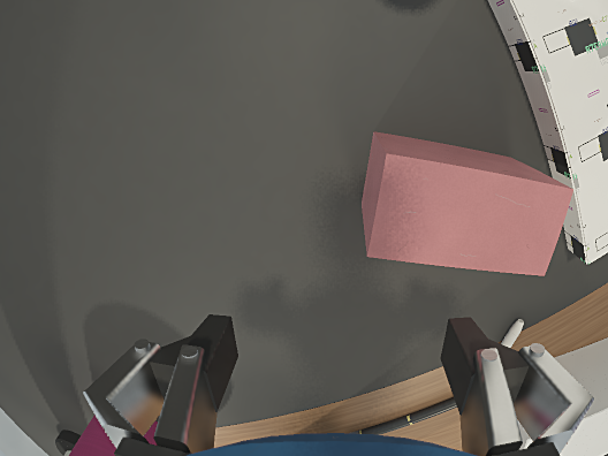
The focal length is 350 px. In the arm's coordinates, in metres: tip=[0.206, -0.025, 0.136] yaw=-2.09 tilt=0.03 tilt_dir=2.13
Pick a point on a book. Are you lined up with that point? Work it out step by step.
Book: at (601, 66)
Where the gripper would land: (343, 232)
Gap right in the image ≈ 0.130 m
Gap up in the image ≈ 0.099 m
Image right, in the arm's axes = (cos(yaw), sin(yaw)) = (cos(-2.09), sin(-2.09)) = (-0.496, -0.868)
Image up, in the arm's axes = (-sin(yaw), cos(yaw)) = (0.868, -0.496)
Move = gap right * image right + gap up * image up = 0.130 * (-0.496, -0.868) + 0.099 * (0.868, -0.496) = (0.021, -0.162) m
Target = tip + move = (0.206, -0.025) + (0.021, -0.162) = (0.227, -0.187) m
Distance to move = sqrt(0.021^2 + (-0.162)^2) = 0.163 m
Lined up (within 0.02 m)? 0.163 >= 0.02, so no
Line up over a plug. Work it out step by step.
Plug: at (513, 333)
Where the gripper would land: (343, 232)
Gap right in the image ≈ 0.113 m
Gap up in the image ≈ -0.069 m
Image right, in the arm's axes = (cos(yaw), sin(yaw)) = (cos(-2.09), sin(-2.09)) = (-0.496, -0.868)
Image up, in the arm's axes = (-sin(yaw), cos(yaw)) = (0.868, -0.496)
Move = gap right * image right + gap up * image up = 0.113 * (-0.496, -0.868) + (-0.069) * (0.868, -0.496) = (-0.116, -0.064) m
Target = tip + move = (0.206, -0.025) + (-0.116, -0.064) = (0.090, -0.089) m
Distance to move = sqrt((-0.116)^2 + (-0.064)^2) = 0.132 m
Lined up already (within 0.02 m)? 0.132 >= 0.02, so no
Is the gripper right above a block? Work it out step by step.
Block: at (460, 207)
Where the gripper would land: (343, 232)
Gap right in the image ≈ 0.041 m
Gap up in the image ≈ 0.036 m
Image right, in the arm's axes = (cos(yaw), sin(yaw)) = (cos(-2.09), sin(-2.09)) = (-0.496, -0.868)
Image up, in the arm's axes = (-sin(yaw), cos(yaw)) = (0.868, -0.496)
Move = gap right * image right + gap up * image up = 0.041 * (-0.496, -0.868) + 0.036 * (0.868, -0.496) = (0.011, -0.053) m
Target = tip + move = (0.206, -0.025) + (0.011, -0.053) = (0.217, -0.078) m
Distance to move = sqrt(0.011^2 + (-0.053)^2) = 0.054 m
Lined up (within 0.02 m)? 0.054 >= 0.02, so no
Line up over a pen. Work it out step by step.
Pen: at (410, 418)
Where the gripper would land: (343, 232)
Gap right in the image ≈ 0.053 m
Gap up in the image ≈ -0.152 m
Image right, in the arm's axes = (cos(yaw), sin(yaw)) = (cos(-2.09), sin(-2.09)) = (-0.496, -0.868)
Image up, in the arm's axes = (-sin(yaw), cos(yaw)) = (0.868, -0.496)
Move = gap right * image right + gap up * image up = 0.053 * (-0.496, -0.868) + (-0.152) * (0.868, -0.496) = (-0.158, 0.029) m
Target = tip + move = (0.206, -0.025) + (-0.158, 0.029) = (0.048, 0.004) m
Distance to move = sqrt((-0.158)^2 + 0.029^2) = 0.161 m
Lined up already (within 0.02 m)? 0.161 >= 0.02, so no
